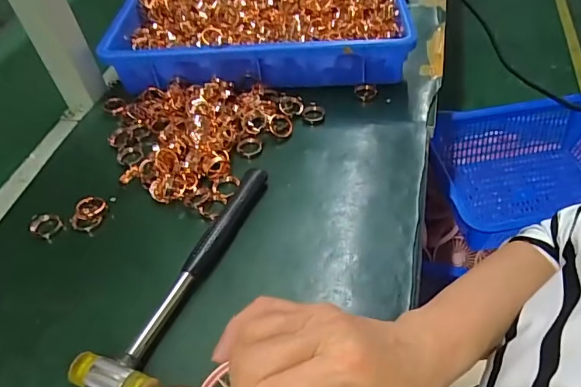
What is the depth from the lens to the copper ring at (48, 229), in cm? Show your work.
Edges: (28, 226), (64, 226)
Real span parallel to the image plane ~ 3.4 cm
Span in pixels = 64 - 28 = 36 px
Focal length ~ 460 px
Depth = focal length * real span / span in pixels = 460 * 3.4 / 36 = 43.4 cm
